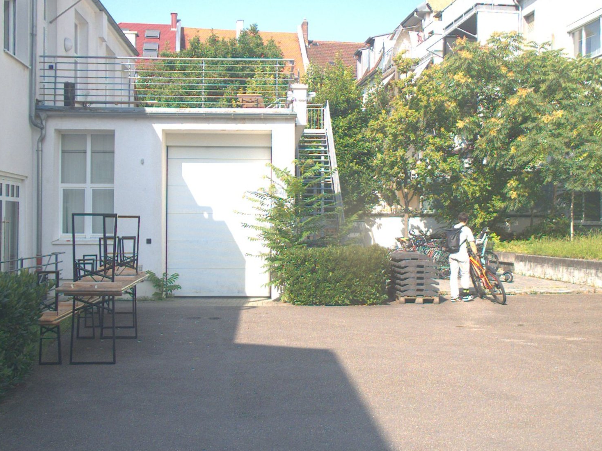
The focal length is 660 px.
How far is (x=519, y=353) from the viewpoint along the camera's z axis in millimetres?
8159

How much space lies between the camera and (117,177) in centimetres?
1455

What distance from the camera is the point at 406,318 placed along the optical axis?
11.2 m

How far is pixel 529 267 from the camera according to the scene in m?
18.8

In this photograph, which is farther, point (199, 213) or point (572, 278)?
point (572, 278)

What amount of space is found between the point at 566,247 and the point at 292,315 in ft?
31.5

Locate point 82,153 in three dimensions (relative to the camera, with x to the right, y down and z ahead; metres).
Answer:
(-5.08, -1.60, 15.27)

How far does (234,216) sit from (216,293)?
1.77 m

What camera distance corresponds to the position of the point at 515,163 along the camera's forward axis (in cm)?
2065

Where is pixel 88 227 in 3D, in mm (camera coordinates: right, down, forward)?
(-4835, 47, 14944)

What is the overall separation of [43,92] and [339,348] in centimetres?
1024

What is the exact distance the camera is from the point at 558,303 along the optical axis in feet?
43.8

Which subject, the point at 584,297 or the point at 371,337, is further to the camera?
the point at 584,297

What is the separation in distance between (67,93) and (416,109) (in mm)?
11019

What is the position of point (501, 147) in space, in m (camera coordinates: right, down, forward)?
(6.42, -2.38, 21.35)

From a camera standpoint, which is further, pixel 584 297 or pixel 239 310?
pixel 584 297

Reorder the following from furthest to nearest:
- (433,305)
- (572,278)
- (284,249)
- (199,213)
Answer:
1. (572,278)
2. (199,213)
3. (284,249)
4. (433,305)

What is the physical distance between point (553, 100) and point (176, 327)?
54.0 feet

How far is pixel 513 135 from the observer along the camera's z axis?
23252 millimetres

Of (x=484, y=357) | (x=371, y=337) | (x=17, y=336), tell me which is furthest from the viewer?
(x=371, y=337)

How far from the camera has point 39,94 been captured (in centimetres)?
1472

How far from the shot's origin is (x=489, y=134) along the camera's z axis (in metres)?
20.9

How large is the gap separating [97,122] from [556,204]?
51.1 ft
